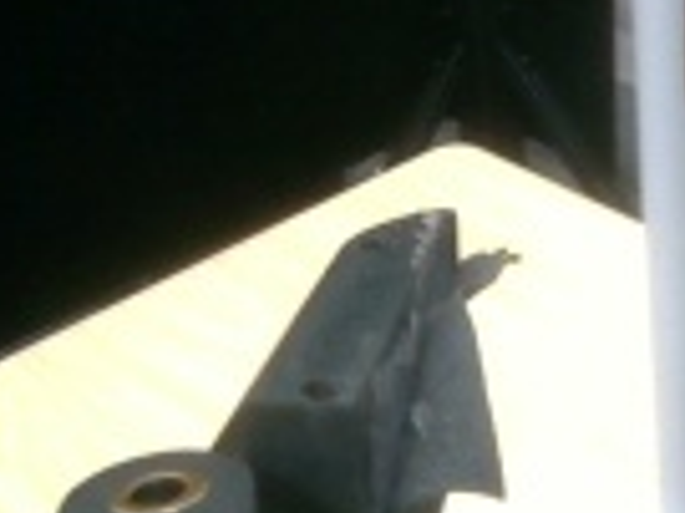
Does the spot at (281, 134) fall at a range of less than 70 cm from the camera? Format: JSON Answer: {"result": false}
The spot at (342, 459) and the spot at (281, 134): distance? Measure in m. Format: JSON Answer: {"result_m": 1.546}
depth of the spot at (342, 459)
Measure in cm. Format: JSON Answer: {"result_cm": 7.5}
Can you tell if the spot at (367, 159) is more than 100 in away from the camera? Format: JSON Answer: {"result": false}
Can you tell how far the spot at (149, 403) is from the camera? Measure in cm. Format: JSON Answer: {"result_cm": 60.3}
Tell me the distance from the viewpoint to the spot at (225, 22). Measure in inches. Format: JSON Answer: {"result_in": 58.0}
